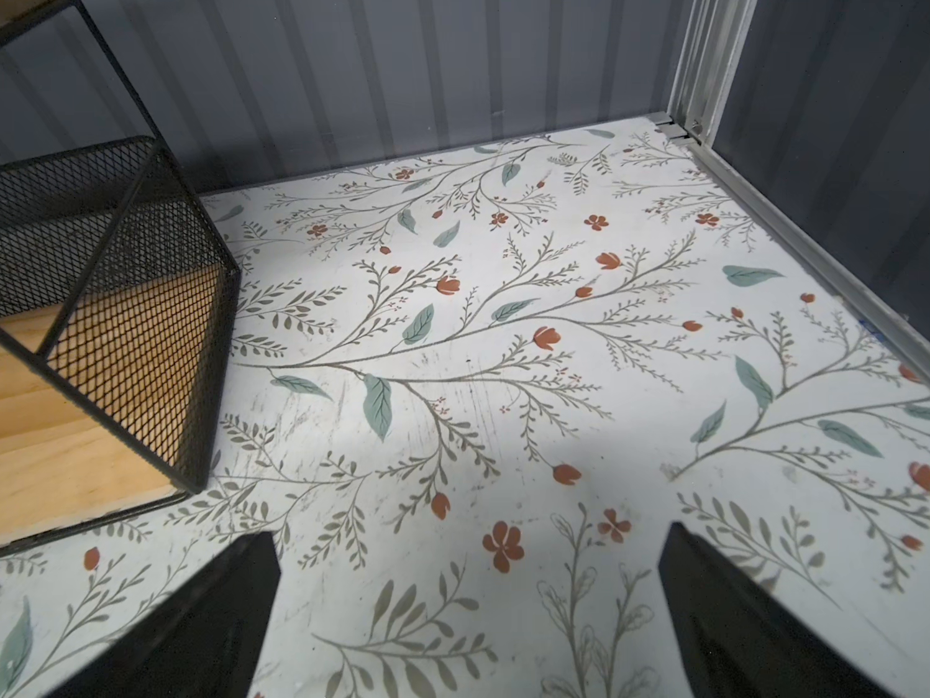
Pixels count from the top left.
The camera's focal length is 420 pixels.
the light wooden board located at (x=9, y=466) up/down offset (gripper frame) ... 2.4in down
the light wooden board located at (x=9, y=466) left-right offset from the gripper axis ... 8.8in left
